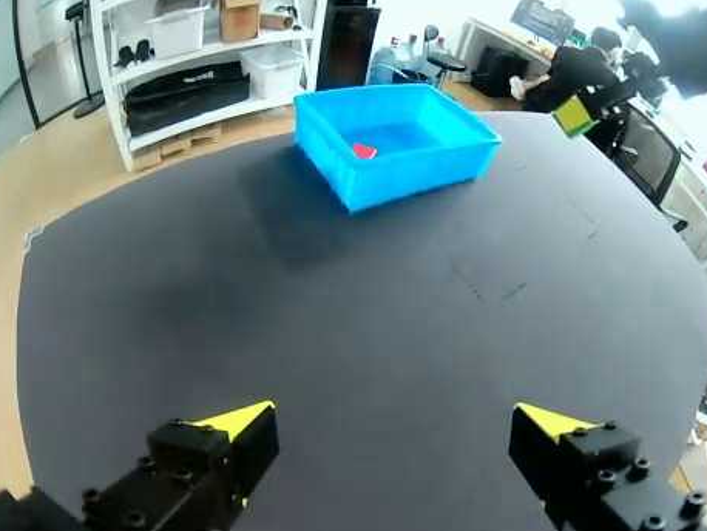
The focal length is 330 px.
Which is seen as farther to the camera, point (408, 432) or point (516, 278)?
point (516, 278)

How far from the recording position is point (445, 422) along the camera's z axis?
0.23 meters

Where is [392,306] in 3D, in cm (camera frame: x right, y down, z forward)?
(3.5, 3.7, 28.9)

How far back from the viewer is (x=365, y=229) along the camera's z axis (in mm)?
341

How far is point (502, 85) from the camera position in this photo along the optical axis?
7.731ft

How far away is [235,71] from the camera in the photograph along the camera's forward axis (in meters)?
1.53

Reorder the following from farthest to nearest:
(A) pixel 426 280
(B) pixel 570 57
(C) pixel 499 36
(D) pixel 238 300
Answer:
(C) pixel 499 36, (B) pixel 570 57, (A) pixel 426 280, (D) pixel 238 300

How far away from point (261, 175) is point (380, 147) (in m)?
0.17

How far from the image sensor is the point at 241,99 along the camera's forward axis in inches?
62.36

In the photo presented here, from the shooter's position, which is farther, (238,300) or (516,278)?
(516,278)

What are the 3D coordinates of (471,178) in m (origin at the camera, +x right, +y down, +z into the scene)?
(0.163, -0.125, 0.425)

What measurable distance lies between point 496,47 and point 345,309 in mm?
3038

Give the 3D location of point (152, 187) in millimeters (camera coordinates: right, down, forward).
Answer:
(-261, -103, 353)

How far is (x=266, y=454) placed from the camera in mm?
96

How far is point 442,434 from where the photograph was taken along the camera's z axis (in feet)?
0.73

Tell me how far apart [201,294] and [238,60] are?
192.5cm

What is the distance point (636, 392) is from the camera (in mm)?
248

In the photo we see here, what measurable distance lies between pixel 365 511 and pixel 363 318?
0.16 m

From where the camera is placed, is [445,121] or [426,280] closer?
[426,280]

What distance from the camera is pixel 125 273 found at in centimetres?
27.7

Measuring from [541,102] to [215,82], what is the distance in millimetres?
1777

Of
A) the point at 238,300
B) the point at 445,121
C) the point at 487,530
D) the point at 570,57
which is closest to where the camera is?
the point at 487,530

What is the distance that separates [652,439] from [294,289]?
43.7 centimetres
